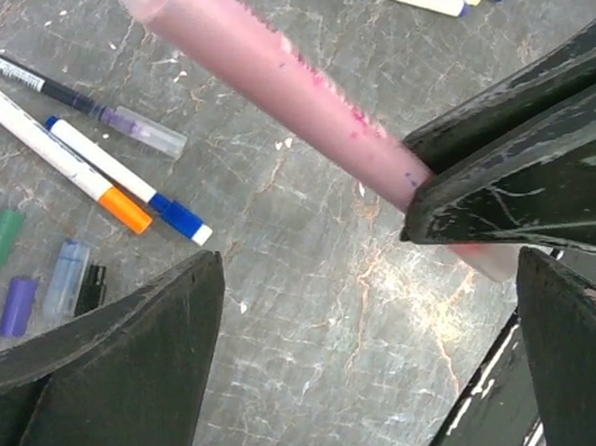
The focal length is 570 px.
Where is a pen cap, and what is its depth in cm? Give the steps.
Position in the image: (24, 285)
Endpoints: (11, 336), (25, 278)
Span in pixels = √((25 - 11)² + (336 - 278)²) = 60 px
Actual span ≈ 3.1 cm
Depth = focal length × actual span / span in pixels = 570 × 3.1 / 60 = 29.4 cm
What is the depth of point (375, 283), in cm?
38.7
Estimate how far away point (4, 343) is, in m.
0.302
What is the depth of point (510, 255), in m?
0.138
